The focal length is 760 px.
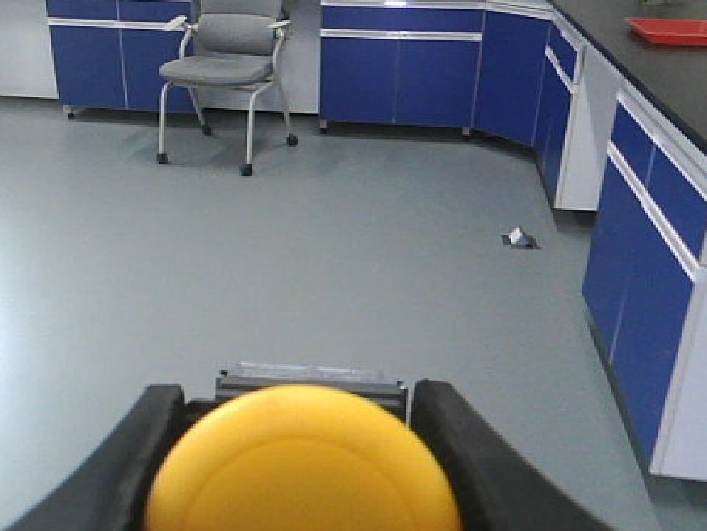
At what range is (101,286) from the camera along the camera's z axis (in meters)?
2.386

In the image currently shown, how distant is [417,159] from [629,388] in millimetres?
2009

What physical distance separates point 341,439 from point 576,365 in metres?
2.109

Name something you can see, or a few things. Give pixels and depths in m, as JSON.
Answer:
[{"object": "red tray", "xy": [681, 31], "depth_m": 2.298}, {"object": "yellow button", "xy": [301, 524], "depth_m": 0.086}, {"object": "grey chair", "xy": [229, 50], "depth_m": 3.694}]

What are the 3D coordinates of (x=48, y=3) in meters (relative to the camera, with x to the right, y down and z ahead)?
(-1.574, -1.355, 3.847)

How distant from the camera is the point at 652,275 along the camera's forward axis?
1.687 metres

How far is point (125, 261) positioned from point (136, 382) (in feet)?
2.396

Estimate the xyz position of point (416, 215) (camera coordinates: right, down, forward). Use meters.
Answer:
(0.242, -0.196, 3.002)

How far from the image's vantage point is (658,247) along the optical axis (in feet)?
5.418

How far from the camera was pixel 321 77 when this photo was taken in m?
3.889

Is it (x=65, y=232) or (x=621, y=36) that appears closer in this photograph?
(x=621, y=36)

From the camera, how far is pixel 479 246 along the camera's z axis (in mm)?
2772

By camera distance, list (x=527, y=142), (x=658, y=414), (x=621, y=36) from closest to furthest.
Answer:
1. (x=658, y=414)
2. (x=621, y=36)
3. (x=527, y=142)

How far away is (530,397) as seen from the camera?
1957mm

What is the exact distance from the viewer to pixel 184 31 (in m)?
3.801

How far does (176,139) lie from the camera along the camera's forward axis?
3.843 m

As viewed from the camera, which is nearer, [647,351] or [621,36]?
[647,351]

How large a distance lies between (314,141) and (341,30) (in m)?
0.560
